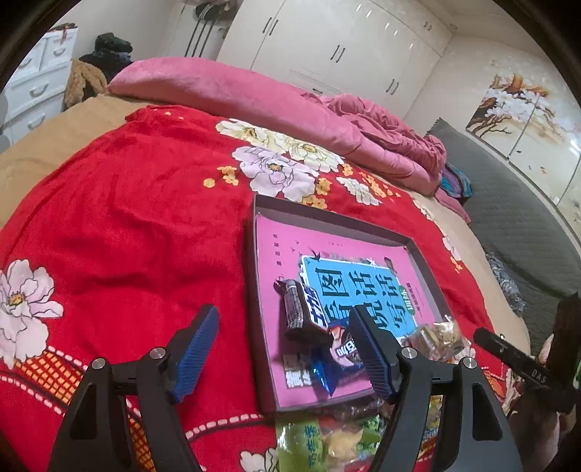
(1) The surface at column 324, row 321 is how far from the camera?
Solution: It's roughly 16.4 centimeters from the lens.
(2) Determine whether the surface at column 308, row 322 or the surface at column 324, row 158 is closer to the camera.
Solution: Going with the surface at column 308, row 322.
(3) From this vantage point, how far off is the surface at column 179, row 106?
Solution: Roughly 40.5 centimeters from the viewpoint.
(4) i need the depth for the surface at column 341, row 409
Solution: Close to 15.2 centimeters.
(5) Work out whether the surface at column 113, row 361 or the surface at column 134, row 281 is the more distant one.
Solution: I'd go with the surface at column 134, row 281.
(6) What's the straight distance from the surface at column 113, row 361 over to the surface at column 308, row 322?
Solution: Close to 14.8 centimeters.
